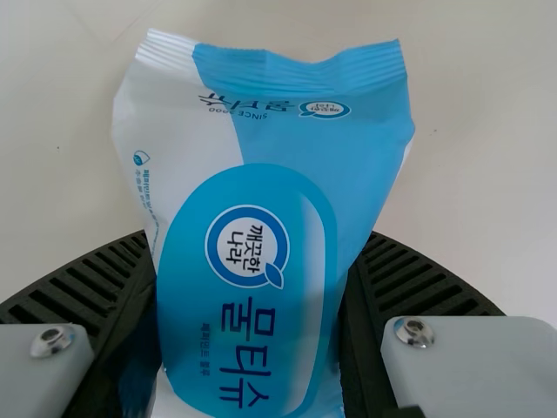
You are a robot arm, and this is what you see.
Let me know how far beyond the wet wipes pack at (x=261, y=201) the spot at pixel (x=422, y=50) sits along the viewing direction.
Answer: 3 in
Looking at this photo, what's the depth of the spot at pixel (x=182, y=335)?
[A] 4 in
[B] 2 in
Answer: [A] 4 in
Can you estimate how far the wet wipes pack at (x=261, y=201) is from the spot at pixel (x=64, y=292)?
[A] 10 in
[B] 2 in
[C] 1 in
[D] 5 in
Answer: [B] 2 in
